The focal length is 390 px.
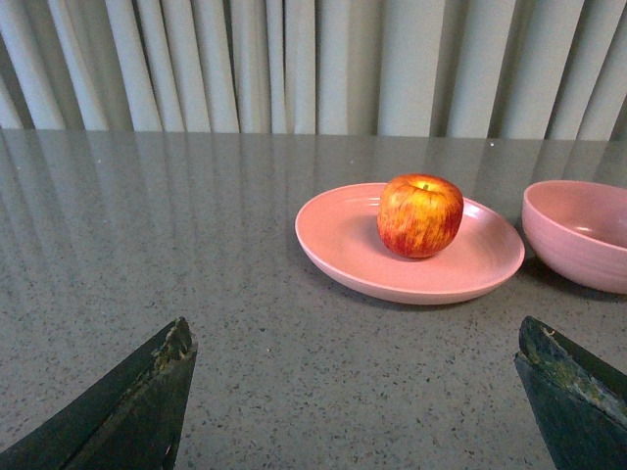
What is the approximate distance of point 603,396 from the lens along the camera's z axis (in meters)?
0.07

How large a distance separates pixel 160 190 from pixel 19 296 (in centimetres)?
21.4

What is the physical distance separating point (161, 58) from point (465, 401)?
2.190ft

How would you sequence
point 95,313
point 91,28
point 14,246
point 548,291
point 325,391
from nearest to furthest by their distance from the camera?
point 325,391 → point 95,313 → point 548,291 → point 14,246 → point 91,28

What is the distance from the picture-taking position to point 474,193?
49.5 cm

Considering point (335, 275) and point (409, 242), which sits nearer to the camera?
point (335, 275)

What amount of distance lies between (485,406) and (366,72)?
0.61 meters

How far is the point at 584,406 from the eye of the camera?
0.08 metres

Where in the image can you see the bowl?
(578, 230)

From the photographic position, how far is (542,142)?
0.70m

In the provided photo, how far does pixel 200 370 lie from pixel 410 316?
0.15 meters

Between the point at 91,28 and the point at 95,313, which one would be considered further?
the point at 91,28

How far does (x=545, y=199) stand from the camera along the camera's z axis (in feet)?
1.17

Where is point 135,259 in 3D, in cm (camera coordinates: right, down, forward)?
(-15.5, 1.7, 34.0)

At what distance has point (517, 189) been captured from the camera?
0.51 meters

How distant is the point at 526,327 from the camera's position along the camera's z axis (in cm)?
9.5

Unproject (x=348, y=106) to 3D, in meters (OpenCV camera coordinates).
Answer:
(0.062, -0.239, 0.695)

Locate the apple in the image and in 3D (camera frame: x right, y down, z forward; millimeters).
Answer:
[420,216], at (82, -18, 299)

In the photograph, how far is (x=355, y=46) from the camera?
0.65 meters
